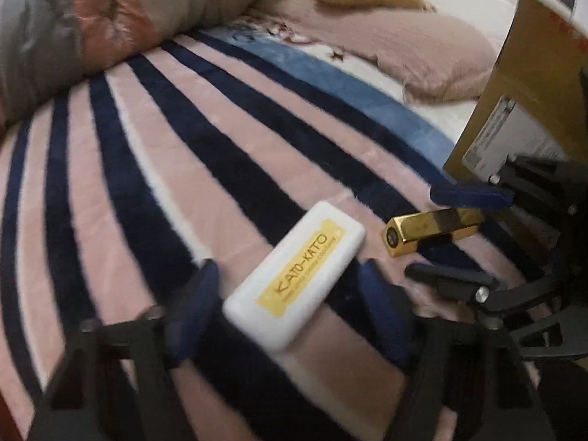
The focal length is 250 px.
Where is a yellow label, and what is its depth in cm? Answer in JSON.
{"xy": [295, 280], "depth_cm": 11.0}
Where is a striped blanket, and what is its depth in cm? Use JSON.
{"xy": [148, 148], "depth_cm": 17.6}
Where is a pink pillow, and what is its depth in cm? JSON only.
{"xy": [433, 55], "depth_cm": 24.9}
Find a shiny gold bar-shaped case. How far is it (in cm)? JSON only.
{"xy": [425, 230], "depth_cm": 13.4}
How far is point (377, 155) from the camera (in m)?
0.20
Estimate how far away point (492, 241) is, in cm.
15.2
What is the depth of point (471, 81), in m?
0.26
